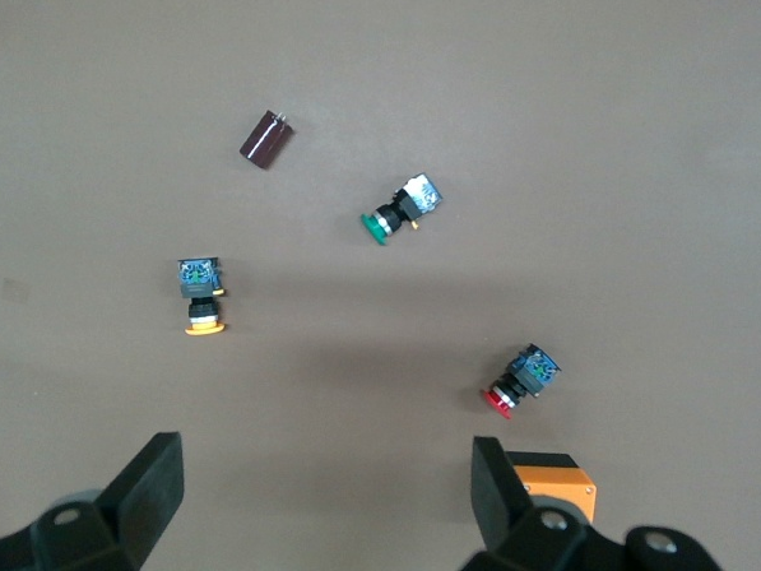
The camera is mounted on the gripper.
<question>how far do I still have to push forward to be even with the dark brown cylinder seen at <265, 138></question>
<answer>33.9 centimeters</answer>
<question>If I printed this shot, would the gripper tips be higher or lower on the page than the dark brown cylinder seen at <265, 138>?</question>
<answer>lower</answer>
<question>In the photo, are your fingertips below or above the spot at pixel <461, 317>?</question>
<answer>below</answer>
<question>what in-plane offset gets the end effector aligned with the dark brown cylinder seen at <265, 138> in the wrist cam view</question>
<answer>8.2 centimeters to the left, 14.8 centimeters up</answer>
